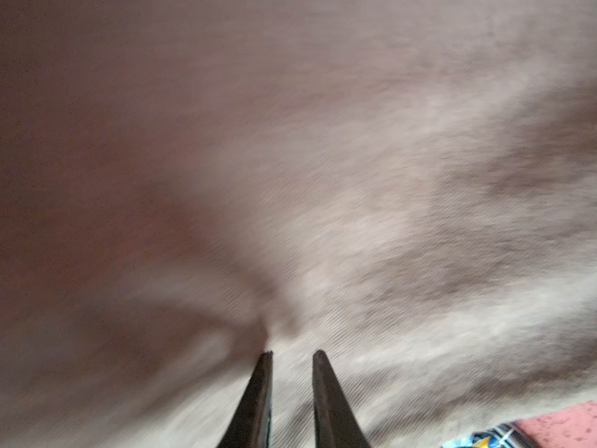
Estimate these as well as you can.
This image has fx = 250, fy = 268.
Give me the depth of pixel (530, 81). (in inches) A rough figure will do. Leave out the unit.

4

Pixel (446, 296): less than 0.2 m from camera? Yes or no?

Yes.

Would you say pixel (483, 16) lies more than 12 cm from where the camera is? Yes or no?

No.

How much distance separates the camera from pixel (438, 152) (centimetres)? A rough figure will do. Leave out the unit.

9

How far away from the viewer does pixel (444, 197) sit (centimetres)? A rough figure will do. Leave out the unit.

10

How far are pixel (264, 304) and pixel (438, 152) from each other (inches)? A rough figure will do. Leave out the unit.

3

